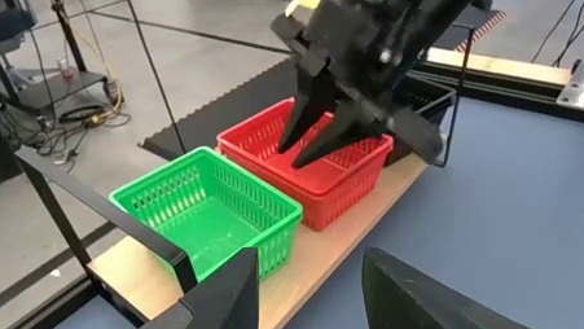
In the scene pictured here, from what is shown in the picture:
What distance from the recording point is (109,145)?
89.96 inches

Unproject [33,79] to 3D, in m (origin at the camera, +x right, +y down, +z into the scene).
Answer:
(-1.730, -0.567, 2.742)

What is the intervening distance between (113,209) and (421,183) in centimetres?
39.9

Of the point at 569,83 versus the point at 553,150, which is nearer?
the point at 553,150

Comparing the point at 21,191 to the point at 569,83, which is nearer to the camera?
the point at 569,83

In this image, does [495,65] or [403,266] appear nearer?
[403,266]

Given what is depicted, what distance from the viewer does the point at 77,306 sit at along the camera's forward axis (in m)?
0.406

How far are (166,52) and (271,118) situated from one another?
10.439ft

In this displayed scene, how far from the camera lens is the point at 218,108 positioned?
8.262 ft

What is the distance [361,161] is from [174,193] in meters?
0.187

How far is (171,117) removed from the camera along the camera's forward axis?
2.326m

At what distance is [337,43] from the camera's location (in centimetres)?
29.9

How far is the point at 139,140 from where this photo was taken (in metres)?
2.298

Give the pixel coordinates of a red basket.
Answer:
(314, 166)

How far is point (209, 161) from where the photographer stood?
429mm

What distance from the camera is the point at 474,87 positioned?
0.713 m

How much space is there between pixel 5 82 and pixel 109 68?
2.727ft

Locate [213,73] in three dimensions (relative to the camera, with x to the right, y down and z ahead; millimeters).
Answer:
(-558, -636, 2965)
